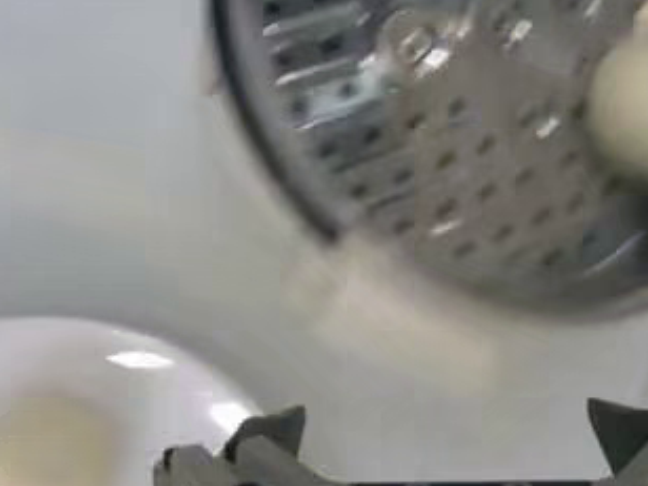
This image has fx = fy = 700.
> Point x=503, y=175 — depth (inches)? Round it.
14 inches
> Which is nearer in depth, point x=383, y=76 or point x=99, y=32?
point x=383, y=76
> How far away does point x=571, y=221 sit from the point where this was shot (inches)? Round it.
14 inches
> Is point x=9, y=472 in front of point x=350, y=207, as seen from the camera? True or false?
false
